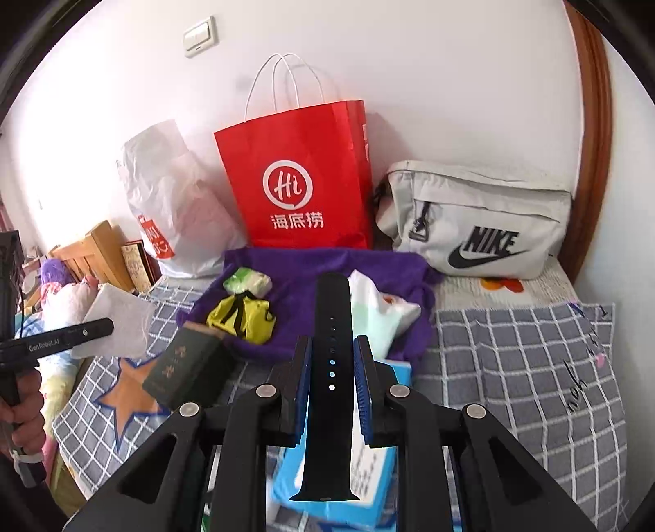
Operator: What's the camera depth reading for the spot at (380, 483)?
Robot: 144 millimeters
Operator: What's the depth to the black watch strap at (330, 368)?
Robot: 102 millimeters
Operator: Can you tell how far the dark green booklet at (184, 364) is from the camera?
Robot: 248 millimeters
Operator: Does the spot at (320, 117) lie beyond 100 millimeters of the camera? Write 1 for yes and 0 for no.
Robot: 1
